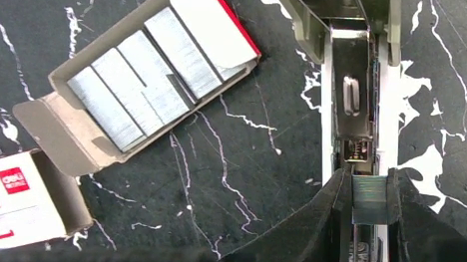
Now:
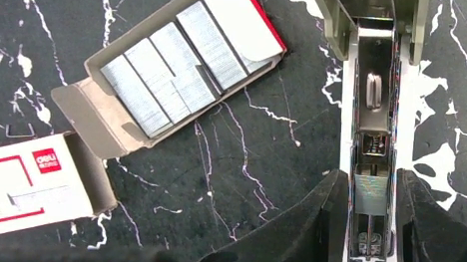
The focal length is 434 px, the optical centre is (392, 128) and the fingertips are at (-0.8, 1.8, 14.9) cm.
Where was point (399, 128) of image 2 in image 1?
[381, 131]
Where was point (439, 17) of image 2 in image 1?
[419, 15]
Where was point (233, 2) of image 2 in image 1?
[203, 7]
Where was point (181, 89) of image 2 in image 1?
[152, 100]
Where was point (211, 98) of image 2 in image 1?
[184, 108]
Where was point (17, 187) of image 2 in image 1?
out of view
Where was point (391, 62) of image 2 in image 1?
[369, 63]
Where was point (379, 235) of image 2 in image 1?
[366, 244]
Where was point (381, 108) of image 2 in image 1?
[360, 112]
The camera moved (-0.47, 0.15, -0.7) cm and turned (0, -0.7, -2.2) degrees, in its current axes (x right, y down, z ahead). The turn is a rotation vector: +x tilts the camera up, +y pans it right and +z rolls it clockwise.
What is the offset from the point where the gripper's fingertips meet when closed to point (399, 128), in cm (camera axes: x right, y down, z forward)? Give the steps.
Same point in image 1: (381, 131)
Lens distortion: small
Corrected for the turn = (381, 131) rotated by (0, 0.7, 2.2) degrees = (386, 131)
Parallax in x = 386 − 399 = -13 px
Pixels from centre = 386 − 392 = -6 px
Depth = (focal length × move right − pixels from centre × move ahead) ÷ parallax = (434 × (-0.47) − (-6) × (-0.7)) ÷ (-13) = (-203.98 − 4.2) ÷ (-13) = -208.18 ÷ (-13) = 16.0 cm
Right of the camera = (x − centre x) × depth ÷ focal length = (399 − 392) × 16.0 ÷ 434 = 0.3 cm
Down from the camera = (y − centre y) × depth ÷ focal length = (128 − 128) × 16.0 ÷ 434 = 0.0 cm
Offset = (right, down, depth) − fingertips = (0.3, 0.0, 16.0) − (-0.8, 1.8, 14.9) = (1.1, -1.8, 1.1) cm
Between the fingers? no
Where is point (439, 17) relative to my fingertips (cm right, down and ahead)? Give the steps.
Same point in image 1: (419, 15)
Lens distortion: small
Corrected for the turn = (419, 15) rotated by (0, 0.7, 2.2) degrees = (429, 16)
Parallax in x = 429 − 439 = -10 px
Pixels from centre = 429 − 392 = 37 px
Depth = (focal length × move right − pixels from centre × move ahead) ÷ parallax = (434 × (-0.47) − 37 × (-0.7)) ÷ (-10) = (-203.98 − (-25.9)) ÷ (-10) = -178.08 ÷ (-10) = 17.8 cm
Right of the camera = (x − centre x) × depth ÷ focal length = (439 − 392) × 17.8 ÷ 434 = 1.9 cm
Down from the camera = (y − centre y) × depth ÷ focal length = (17 − 128) × 17.8 ÷ 434 = -4.6 cm
Offset = (right, down, depth) − fingertips = (1.9, -4.6, 17.8) − (-0.8, 1.8, 14.9) = (2.7, -6.4, 2.9) cm
Between the fingers? no
